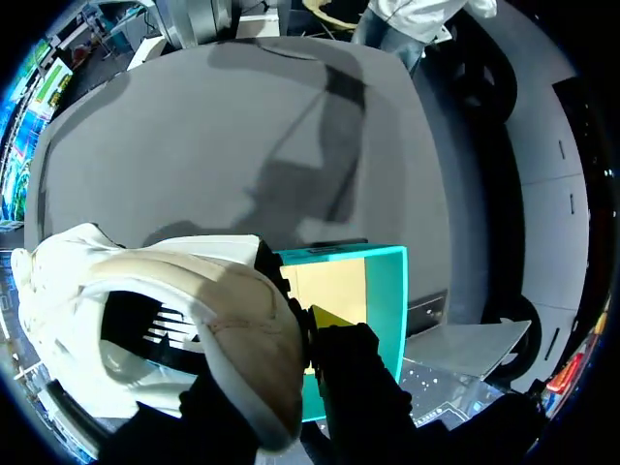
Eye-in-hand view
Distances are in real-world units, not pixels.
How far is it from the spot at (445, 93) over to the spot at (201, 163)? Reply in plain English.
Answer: The distance from the spot at (445, 93) to the spot at (201, 163) is 246 centimeters.
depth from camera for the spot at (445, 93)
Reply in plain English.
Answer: Looking through the camera, the spot at (445, 93) is about 143 centimeters away.
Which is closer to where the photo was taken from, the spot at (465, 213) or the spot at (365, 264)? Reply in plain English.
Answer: Comparing the spot at (465, 213) with the spot at (365, 264), the nearer to the camera is the spot at (365, 264).
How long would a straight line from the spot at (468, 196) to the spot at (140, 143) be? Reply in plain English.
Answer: The straight-line distance between the spot at (468, 196) and the spot at (140, 143) is 210 centimeters.
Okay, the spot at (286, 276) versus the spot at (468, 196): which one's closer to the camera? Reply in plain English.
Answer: In the comparison between the spot at (286, 276) and the spot at (468, 196), the closer to the camera is the spot at (286, 276).
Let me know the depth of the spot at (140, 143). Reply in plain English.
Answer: By my estimate, the spot at (140, 143) is 34 centimeters from the camera.
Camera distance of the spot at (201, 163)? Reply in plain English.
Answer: The camera's distance to the spot at (201, 163) comes out to 37 centimeters.
